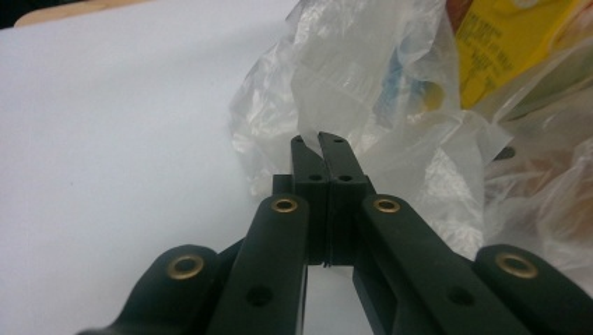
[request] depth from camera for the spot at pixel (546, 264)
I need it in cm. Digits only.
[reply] 6.0
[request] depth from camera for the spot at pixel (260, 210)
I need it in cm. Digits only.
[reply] 7.8
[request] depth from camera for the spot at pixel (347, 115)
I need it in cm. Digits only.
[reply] 15.1
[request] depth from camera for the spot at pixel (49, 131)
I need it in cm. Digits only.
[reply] 19.7
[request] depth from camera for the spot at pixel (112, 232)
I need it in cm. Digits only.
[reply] 16.2
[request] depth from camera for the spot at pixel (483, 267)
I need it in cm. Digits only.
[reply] 6.0
